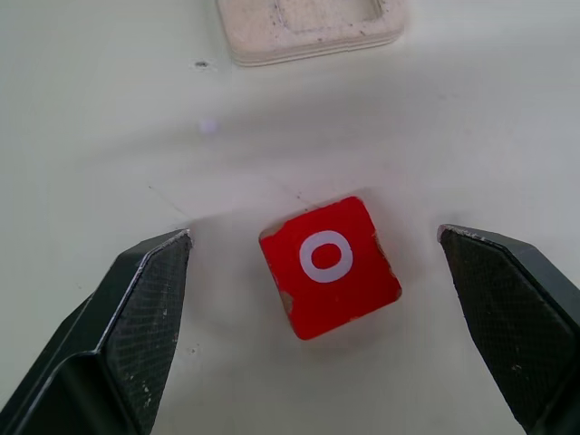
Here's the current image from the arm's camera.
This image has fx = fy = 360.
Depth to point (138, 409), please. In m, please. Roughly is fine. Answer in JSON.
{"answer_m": 0.06}
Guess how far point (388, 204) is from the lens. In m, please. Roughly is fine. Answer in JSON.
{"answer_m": 0.11}
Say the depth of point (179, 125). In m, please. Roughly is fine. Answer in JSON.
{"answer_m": 0.11}
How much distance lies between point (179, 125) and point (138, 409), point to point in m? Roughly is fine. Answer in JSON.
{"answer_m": 0.08}
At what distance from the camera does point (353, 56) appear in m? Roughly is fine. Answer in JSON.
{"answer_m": 0.11}
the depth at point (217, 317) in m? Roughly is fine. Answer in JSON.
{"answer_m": 0.10}
